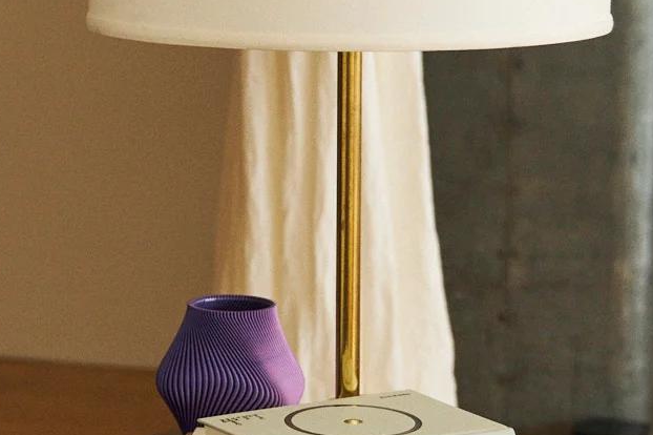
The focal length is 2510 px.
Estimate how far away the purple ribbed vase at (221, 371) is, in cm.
232.2
